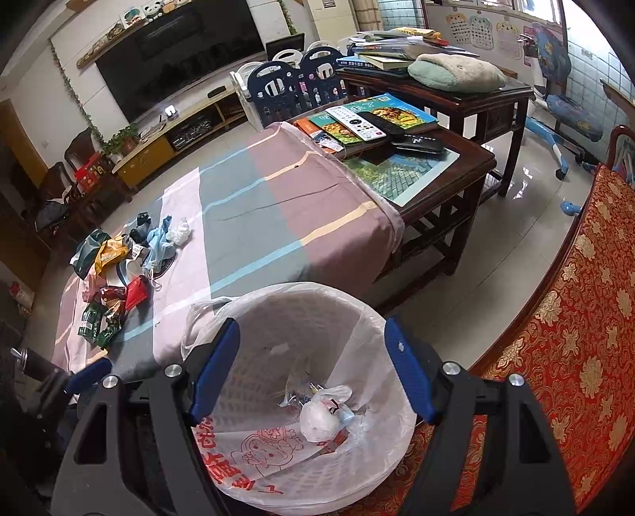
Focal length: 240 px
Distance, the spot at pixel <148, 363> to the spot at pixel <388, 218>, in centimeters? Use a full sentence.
Going straight from the spot at pixel <148, 363> to the spot at pixel <388, 218> covers 44.6 centimeters.
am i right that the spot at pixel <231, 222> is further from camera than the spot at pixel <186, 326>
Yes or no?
Yes.
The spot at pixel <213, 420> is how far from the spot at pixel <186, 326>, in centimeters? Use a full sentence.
The spot at pixel <186, 326> and the spot at pixel <213, 420> sit about 14.5 centimeters from each other.
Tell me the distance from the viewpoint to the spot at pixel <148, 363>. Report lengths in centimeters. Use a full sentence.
Looking through the camera, the spot at pixel <148, 363> is about 30.2 centimeters away.
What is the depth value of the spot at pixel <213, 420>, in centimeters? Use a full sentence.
Seen from the camera, the spot at pixel <213, 420> lies at a depth of 26.3 centimeters.
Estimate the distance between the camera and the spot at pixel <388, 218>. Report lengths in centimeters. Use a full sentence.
The spot at pixel <388, 218> lies at roughly 34.6 centimeters from the camera.
